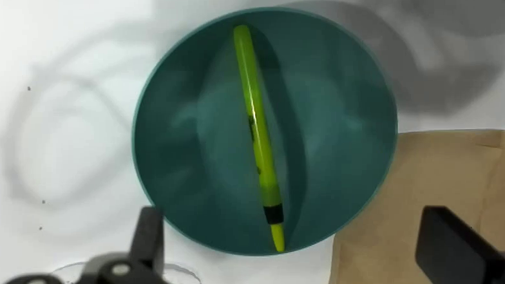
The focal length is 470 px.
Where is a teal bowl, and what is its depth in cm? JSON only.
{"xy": [327, 95], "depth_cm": 35.6}
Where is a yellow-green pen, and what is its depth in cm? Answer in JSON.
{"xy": [244, 47], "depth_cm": 32.0}
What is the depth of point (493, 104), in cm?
37.3
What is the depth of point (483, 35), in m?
0.348
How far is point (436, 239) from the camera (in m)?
0.148
